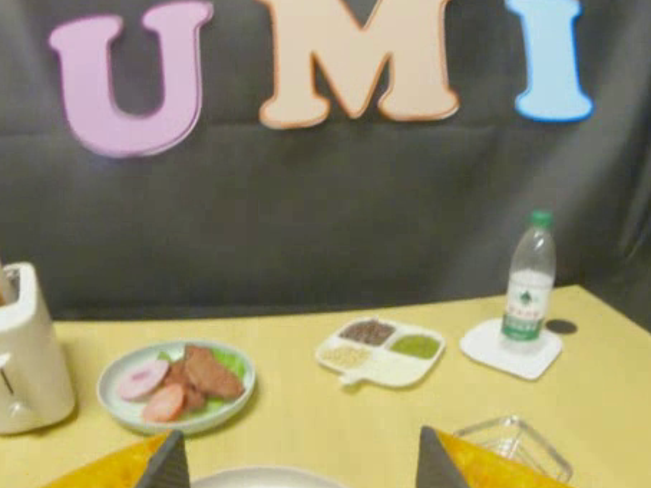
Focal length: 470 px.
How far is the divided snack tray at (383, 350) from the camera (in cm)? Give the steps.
True span ≈ 18.0 cm
Edges: (318, 347), (441, 355)
Apparent span = √((441 - 318)² + (355 - 347)²) = 123 px
Distance from the camera = focal length · true span / apparent span = 470 · 18.0 / 123 = 68.8 cm
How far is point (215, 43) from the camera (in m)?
0.703
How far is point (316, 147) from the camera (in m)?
0.781
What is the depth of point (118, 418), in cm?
48.0
